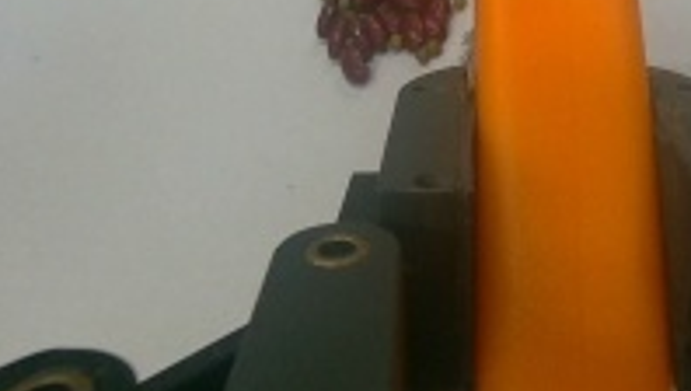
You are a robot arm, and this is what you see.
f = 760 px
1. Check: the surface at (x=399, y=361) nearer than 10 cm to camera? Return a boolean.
true
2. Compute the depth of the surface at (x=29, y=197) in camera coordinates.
around 28.2 cm
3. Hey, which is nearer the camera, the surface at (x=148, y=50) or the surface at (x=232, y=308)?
the surface at (x=232, y=308)
